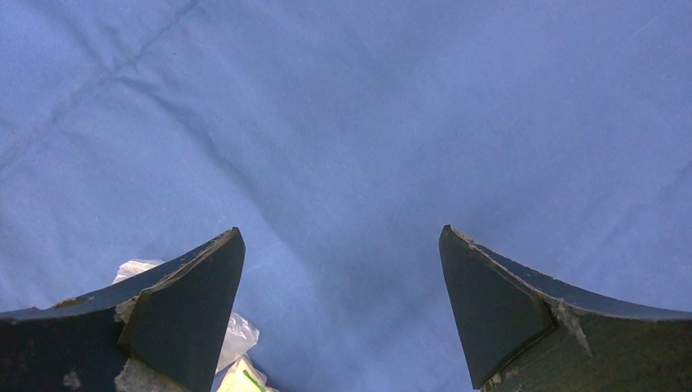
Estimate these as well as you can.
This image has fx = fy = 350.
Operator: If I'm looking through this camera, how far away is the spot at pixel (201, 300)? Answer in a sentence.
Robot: From the viewpoint of this photo, the spot at pixel (201, 300) is 10.4 cm away.
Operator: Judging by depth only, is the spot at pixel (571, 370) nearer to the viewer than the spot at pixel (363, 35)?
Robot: yes
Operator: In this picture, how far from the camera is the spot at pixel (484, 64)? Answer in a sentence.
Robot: The photo places the spot at pixel (484, 64) at a depth of 25.7 cm.
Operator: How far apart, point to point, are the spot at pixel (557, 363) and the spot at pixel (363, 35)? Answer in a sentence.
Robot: The segment joining the spot at pixel (557, 363) and the spot at pixel (363, 35) has a length of 23.5 cm.
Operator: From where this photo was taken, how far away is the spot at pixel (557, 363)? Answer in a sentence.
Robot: The z-distance from the camera to the spot at pixel (557, 363) is 6.8 cm.
